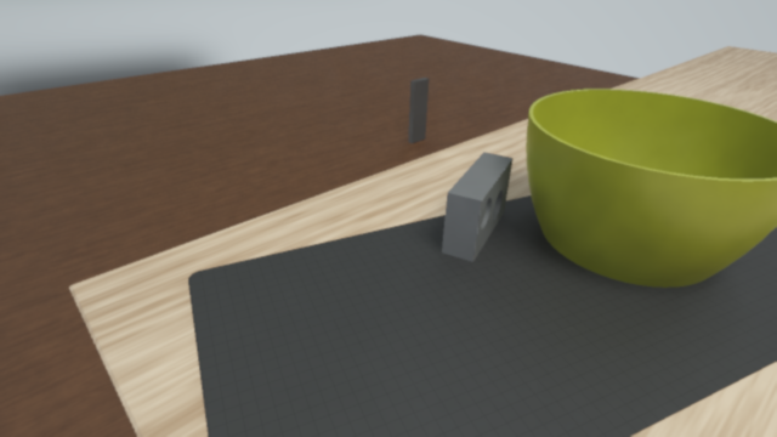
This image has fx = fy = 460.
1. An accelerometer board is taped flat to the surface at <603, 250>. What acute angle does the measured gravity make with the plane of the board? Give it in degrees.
Approximately 21 degrees
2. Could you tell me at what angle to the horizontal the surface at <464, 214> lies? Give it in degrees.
Approximately 90 degrees
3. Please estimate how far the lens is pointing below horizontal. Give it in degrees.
Approximately 31 degrees
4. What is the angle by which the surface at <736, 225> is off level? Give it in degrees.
Approximately 80 degrees
